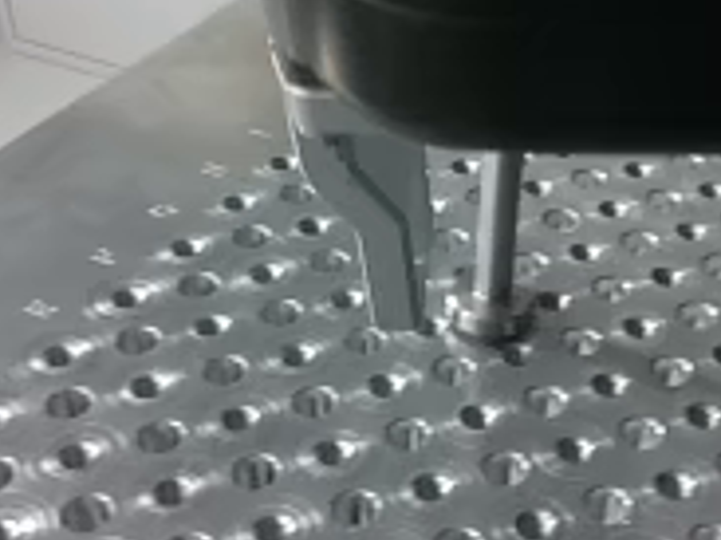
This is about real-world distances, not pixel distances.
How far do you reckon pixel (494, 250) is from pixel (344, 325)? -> Roughly 36 mm in a straight line.
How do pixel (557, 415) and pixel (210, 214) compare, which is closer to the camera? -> Going with pixel (557, 415).
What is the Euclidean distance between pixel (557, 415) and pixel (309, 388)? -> Roughly 49 mm in a straight line.
